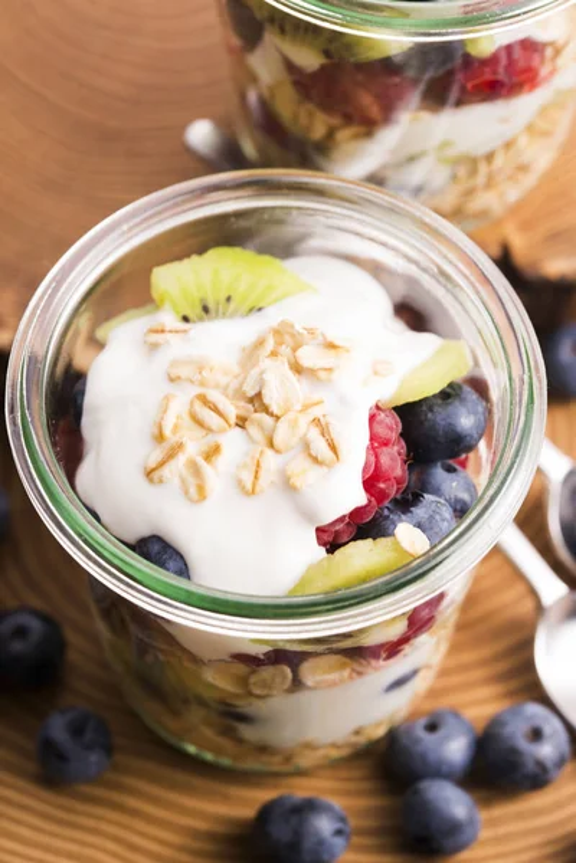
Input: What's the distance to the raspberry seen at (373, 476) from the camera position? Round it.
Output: 37 cm
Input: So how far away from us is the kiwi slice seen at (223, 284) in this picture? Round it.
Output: 40 cm
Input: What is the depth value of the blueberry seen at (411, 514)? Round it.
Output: 37 cm
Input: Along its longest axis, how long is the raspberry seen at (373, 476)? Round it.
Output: 2 cm
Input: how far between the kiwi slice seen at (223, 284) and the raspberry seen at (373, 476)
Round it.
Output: 5 cm
